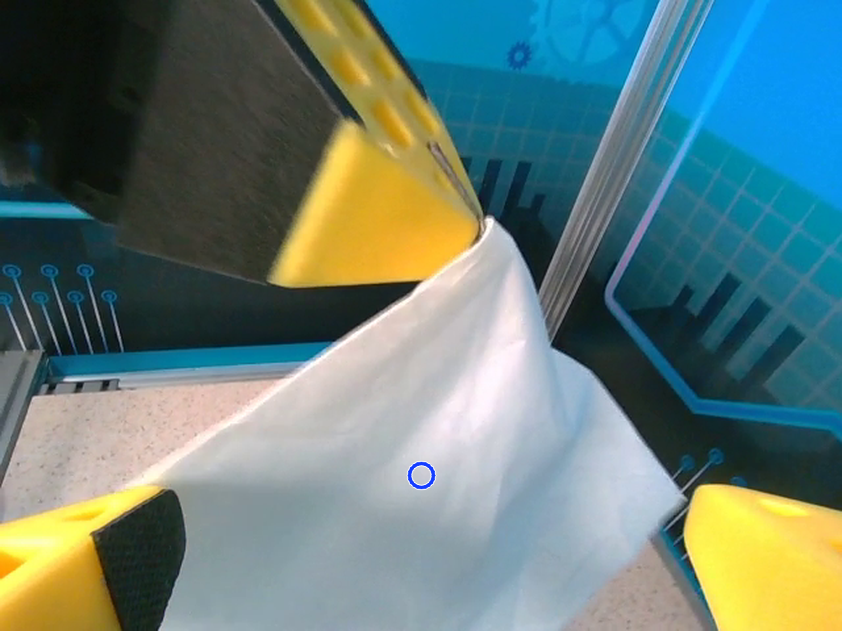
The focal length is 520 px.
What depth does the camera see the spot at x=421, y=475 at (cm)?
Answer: About 12 cm
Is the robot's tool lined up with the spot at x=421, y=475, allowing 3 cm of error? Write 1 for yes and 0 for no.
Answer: 1
